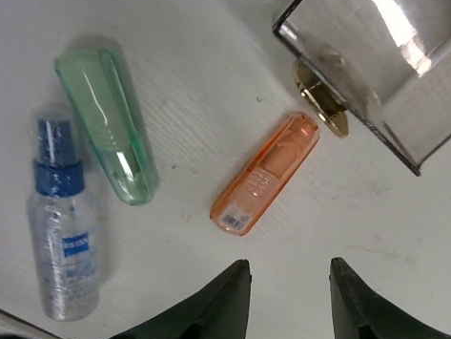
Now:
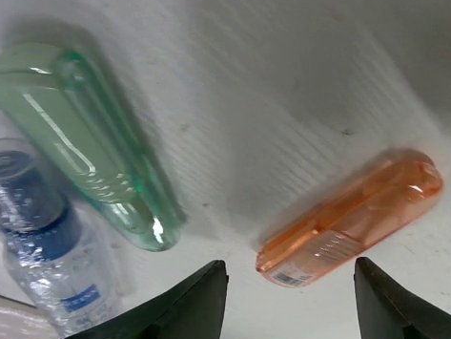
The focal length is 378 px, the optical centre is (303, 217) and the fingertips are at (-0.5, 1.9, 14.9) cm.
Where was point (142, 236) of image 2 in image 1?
[129, 186]
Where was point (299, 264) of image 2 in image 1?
[239, 202]
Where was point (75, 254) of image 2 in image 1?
[82, 198]
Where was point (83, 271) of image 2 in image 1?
[83, 217]
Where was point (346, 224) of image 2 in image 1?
[268, 162]
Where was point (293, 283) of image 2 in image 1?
[236, 225]
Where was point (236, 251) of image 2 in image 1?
[195, 207]
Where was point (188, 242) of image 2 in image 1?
[160, 201]
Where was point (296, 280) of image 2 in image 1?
[238, 222]
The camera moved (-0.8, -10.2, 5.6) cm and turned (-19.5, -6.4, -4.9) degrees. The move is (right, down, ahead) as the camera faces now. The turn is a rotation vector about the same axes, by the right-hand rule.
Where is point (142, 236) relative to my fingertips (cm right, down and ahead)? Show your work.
Match in image 1: (129, 186)
Lens distortion: small
Without the rotation = (129, 186) rotated by (19.5, 6.4, 4.9) degrees = (173, 38)
Parallax in y = 38 - 236 = -198 px
Pixels from centre = 38 - 217 = -179 px
Depth = (focal length * move down - pixels from centre * move ahead) / parallax = (378 * (-10.2) - (-179) * 5.6) / (-198) = (-3855.6 - (-1002.4)) / (-198) = -2853.2 / (-198) = 14.4 cm
Right of the camera = (x - centre x) * depth / focal length = (142 - 303) * 14.4 / 378 = -6.1 cm
Down from the camera = (y - centre y) * depth / focal length = (236 - 217) * 14.4 / 378 = 0.7 cm
From the fingertips = (right, down, depth) - fingertips = (-6.1, 0.7, 14.4) - (-0.5, 1.9, 14.9) = (-5.6, -1.2, -0.5) cm
Is that point where the fingertips would close? no
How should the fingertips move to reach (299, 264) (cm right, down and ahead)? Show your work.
Match in image 1: (239, 202)
Lens distortion: small
Without the rotation = (239, 202) rotated by (19.5, 6.4, 4.9) degrees = (286, 63)
Parallax in y = 63 - 264 = -201 px
Pixels from centre = 63 - 217 = -154 px
Depth = (focal length * move down - pixels from centre * move ahead) / parallax = (378 * (-10.2) - (-154) * 5.6) / (-201) = (-3855.6 - (-862.4)) / (-201) = -2993.2 / (-201) = 14.9 cm
Right of the camera = (x - centre x) * depth / focal length = (299 - 303) * 14.9 / 378 = -0.2 cm
Down from the camera = (y - centre y) * depth / focal length = (264 - 217) * 14.9 / 378 = 1.9 cm
From the fingertips = (right, down, depth) - fingertips = (-0.2, 1.9, 14.9) - (-0.5, 1.9, 14.9) = (0.3, 0.0, 0.0) cm
Is that point where the fingertips would close? yes
